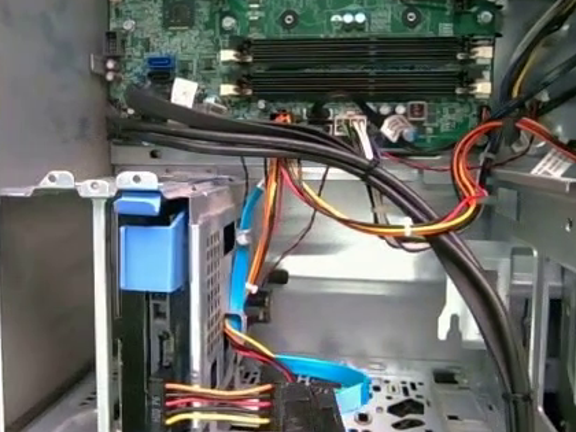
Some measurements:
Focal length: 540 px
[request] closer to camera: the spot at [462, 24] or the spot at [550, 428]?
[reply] spot at [550, 428]
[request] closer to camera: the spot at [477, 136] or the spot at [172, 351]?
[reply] spot at [172, 351]
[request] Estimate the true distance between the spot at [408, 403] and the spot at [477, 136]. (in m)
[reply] 0.163
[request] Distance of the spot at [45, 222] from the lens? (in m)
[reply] 0.294
